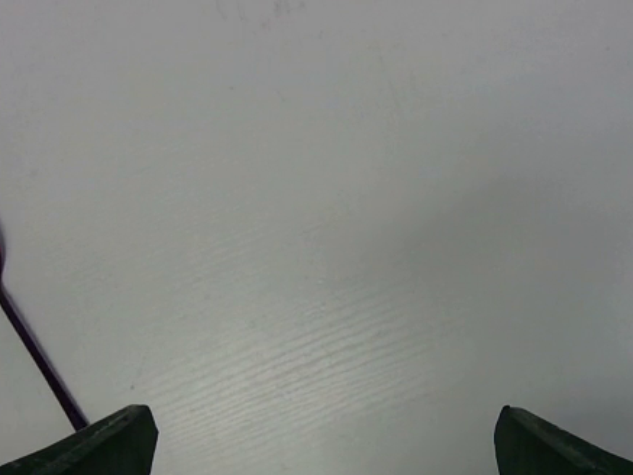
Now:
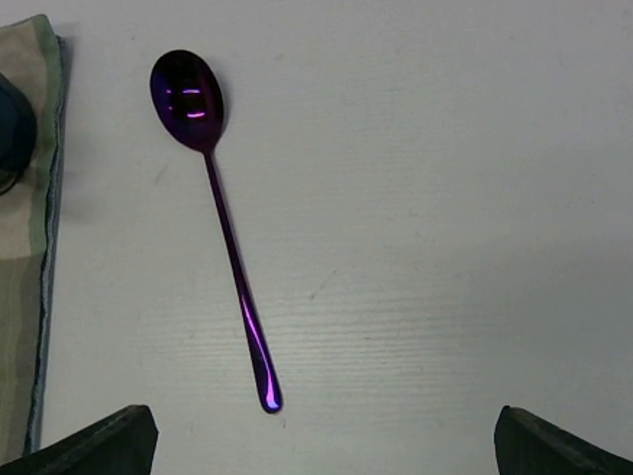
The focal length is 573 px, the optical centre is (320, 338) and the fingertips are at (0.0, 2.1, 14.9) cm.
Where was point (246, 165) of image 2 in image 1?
[33, 284]
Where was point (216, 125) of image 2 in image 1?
out of view
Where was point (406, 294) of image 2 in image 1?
[213, 356]
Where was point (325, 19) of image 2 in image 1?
[62, 124]
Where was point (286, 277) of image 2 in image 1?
[101, 377]
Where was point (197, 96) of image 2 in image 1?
out of view
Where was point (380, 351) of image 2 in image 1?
[207, 417]
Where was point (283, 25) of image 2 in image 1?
[25, 142]
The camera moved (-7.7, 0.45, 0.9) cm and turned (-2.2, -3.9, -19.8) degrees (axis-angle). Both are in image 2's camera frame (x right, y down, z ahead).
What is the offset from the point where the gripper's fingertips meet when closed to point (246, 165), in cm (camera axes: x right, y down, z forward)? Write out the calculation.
Same point in image 1: (33, 284)
Lens distortion: small
With the camera's turn undone = (33, 284) rotated by (2.2, 3.9, 19.8) degrees = (115, 178)
Parallax in x = 115 - 246 = -131 px
Pixels from centre = 115 - 320 = -205 px
Depth = (focal length × move right - pixels from centre × move ahead) / parallax = (573 × (-7.7) - (-205) × 0.9) / (-131) = (-4412.1 - (-184.5)) / (-131) = -4227.6 / (-131) = 32.3 cm
Right of the camera = (x - centre x) × depth / focal length = (246 - 320) × 32.3 / 573 = -4.2 cm
Down from the camera = (y - centre y) × depth / focal length = (165 - 338) × 32.3 / 573 = -9.8 cm
Offset = (right, down, depth) - fingertips = (-4.2, -9.8, 32.3) - (0.0, 2.1, 14.9) = (-4.2, -11.9, 17.4) cm
Between the fingers? no
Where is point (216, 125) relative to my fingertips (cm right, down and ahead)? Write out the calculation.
Same point in image 1: out of view, so can't triangulate
Estimated depth ≈ 31.7 cm
Right of the camera = (x - centre x) × depth / focal length = (216 - 320) × 31.7 / 573 = -5.8 cm
Down from the camera = (y - centre y) × depth / focal length = (125 - 338) × 31.7 / 573 = -11.8 cm
Offset = (right, down, depth) - fingertips = (-5.8, -11.8, 31.7) - (0.0, 2.1, 14.9) = (-5.8, -13.9, 16.8) cm
Between the fingers? no
